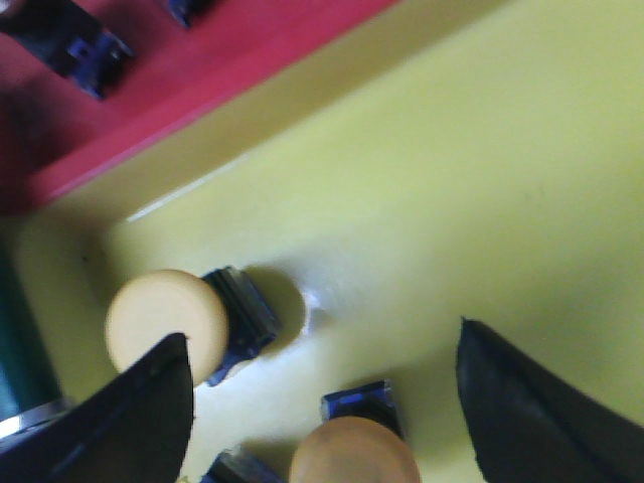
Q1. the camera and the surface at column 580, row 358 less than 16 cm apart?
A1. No

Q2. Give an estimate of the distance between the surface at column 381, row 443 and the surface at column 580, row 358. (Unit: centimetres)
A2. 11.0 cm

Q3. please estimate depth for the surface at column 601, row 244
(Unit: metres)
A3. 0.211 m

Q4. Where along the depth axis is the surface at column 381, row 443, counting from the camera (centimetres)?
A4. 14.5 cm

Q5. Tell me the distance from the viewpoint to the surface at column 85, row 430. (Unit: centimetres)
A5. 7.6 cm

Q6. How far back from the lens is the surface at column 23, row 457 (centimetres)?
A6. 6.9 cm

